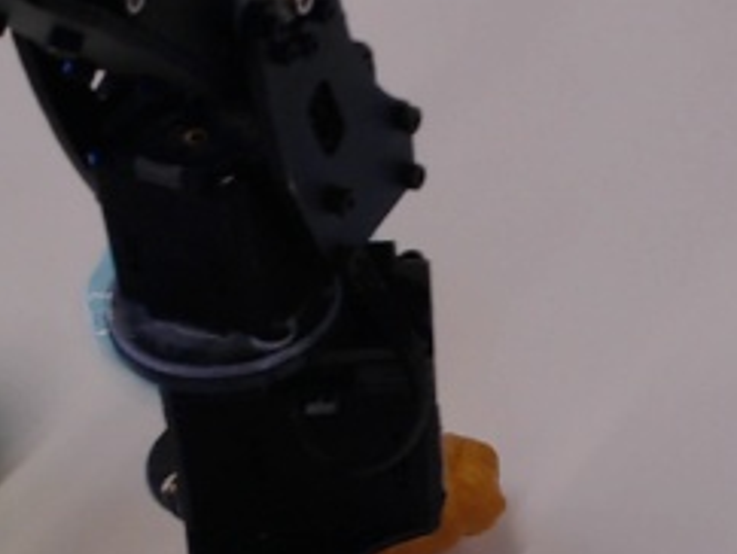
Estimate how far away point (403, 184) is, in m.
0.32
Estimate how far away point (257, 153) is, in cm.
28.8
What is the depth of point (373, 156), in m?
0.30
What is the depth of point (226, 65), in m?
0.26
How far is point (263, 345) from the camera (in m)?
0.31
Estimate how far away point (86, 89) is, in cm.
29.5
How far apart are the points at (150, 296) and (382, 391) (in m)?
0.04
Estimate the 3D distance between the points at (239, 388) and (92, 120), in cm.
4.9
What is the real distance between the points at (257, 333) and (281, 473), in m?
0.03
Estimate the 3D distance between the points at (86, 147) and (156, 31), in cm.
5.3
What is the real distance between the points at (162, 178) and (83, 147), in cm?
2.2
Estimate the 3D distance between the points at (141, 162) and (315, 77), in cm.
3.1
